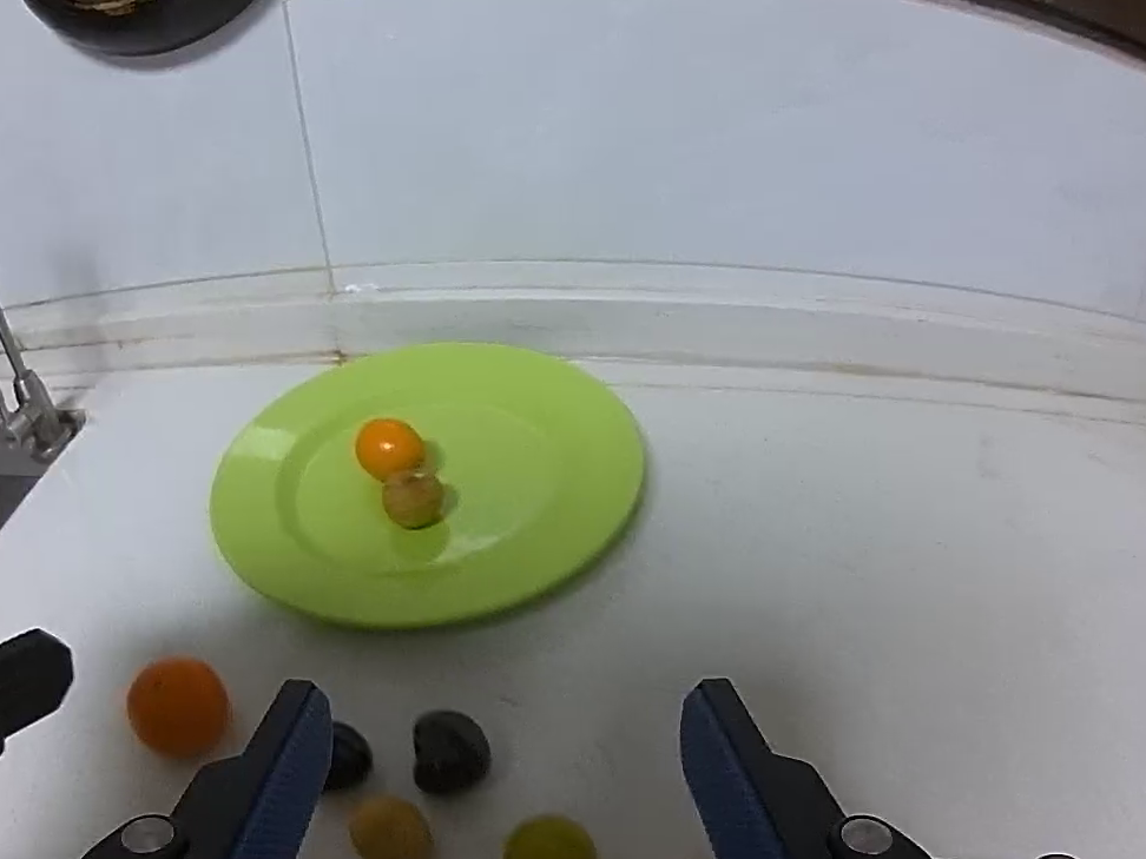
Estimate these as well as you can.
more remote of the dark fruit located at (x=452, y=747) and the tap located at (x=33, y=423): tap
Distance (the dark fruit located at (x=452, y=747), the tap located at (x=33, y=423)) (cm): 40
